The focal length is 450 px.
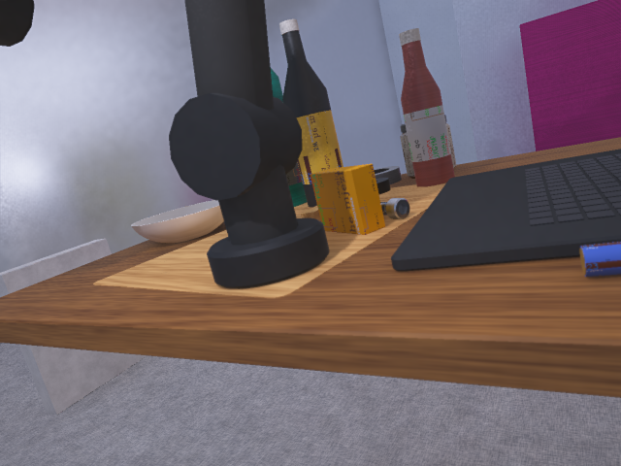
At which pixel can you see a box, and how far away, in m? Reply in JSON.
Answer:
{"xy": [348, 199], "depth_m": 0.489}

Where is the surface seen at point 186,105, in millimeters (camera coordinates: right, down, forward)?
(-103, -106, 373)

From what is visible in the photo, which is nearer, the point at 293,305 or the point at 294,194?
the point at 293,305

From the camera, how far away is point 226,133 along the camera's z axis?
14.49 inches

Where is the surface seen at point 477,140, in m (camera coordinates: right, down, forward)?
(0.930, -0.515, 2.487)

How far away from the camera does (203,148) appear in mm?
379

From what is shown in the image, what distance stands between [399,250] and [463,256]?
5.3 cm

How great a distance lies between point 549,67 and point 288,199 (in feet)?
6.49

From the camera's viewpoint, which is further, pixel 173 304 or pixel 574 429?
pixel 574 429

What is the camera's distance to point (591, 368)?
0.20m

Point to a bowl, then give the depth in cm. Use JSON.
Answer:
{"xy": [182, 224], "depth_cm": 69.3}

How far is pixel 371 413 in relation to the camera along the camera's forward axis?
1.48 metres

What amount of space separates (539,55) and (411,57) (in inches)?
63.84

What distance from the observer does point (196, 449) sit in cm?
151.6

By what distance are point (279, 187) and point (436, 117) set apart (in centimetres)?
36.1

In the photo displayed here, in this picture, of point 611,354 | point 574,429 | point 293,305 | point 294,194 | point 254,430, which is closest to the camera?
point 611,354

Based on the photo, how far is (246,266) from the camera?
1.265 feet

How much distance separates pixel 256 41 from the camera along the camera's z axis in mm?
377

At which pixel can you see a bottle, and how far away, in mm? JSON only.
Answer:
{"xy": [309, 112], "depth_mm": 720}

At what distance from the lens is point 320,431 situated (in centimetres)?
145.1
